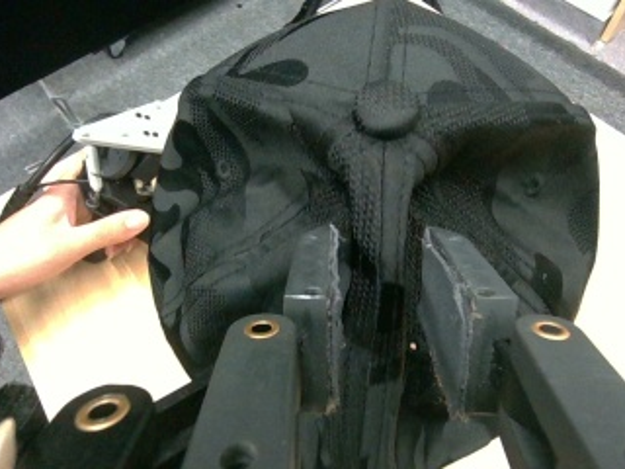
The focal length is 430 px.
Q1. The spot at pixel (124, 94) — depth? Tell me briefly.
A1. About 144.4 cm.

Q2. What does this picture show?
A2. It shows a black gripper's open jaws over a dark camouflage-patterned cap, with a person's hand at the left.

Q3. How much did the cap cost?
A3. I can't tell the cap's price from the photo.

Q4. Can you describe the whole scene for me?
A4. A dark, camouflage-patterned cap with mesh areas and a button on top lies in front of a gripper with two black jaws. On the left, a person's hand is next to a pale metal plate with holes and some dark parts. A light wood-coloured surface and a grey floor can be seen around them.

